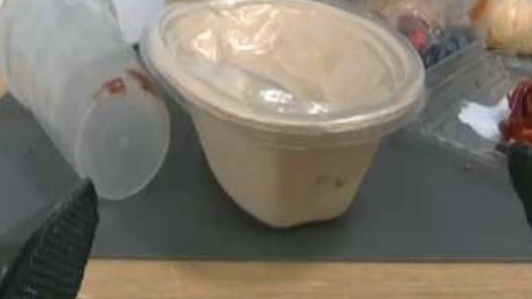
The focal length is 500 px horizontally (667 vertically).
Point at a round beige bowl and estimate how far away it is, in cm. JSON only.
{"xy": [270, 132], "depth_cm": 23.0}
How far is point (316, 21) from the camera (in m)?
0.362
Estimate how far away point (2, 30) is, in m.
0.348
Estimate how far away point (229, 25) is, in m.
0.367
